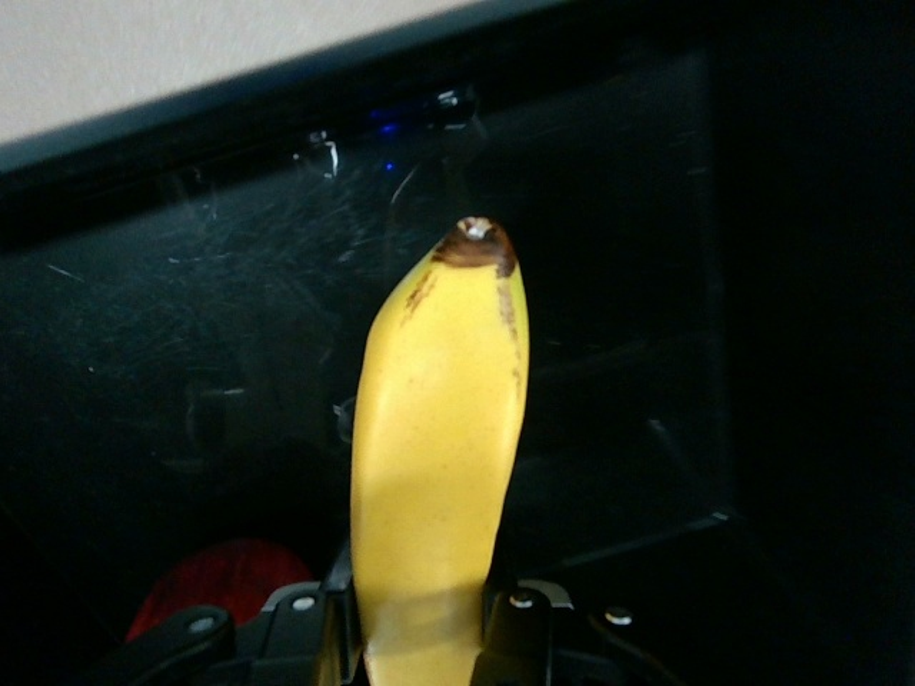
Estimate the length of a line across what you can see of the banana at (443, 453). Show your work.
Physical size: about 3.5 cm
Edges: (353, 440), (513, 464)
Apparent size = sqrt((513 - 353)^2 + (464 - 440)^2) = 162 px
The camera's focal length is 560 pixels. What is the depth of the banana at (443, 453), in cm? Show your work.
Depth = focal length * physical size / apparent size = 560 * 3.5 / 162 = 12.1 cm
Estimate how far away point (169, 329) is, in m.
0.202
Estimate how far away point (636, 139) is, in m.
0.192
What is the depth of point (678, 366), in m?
0.232
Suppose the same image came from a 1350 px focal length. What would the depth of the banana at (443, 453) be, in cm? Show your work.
Depth = focal length * physical size / apparent size = 1350 * 3.5 / 162 = 29.2 cm
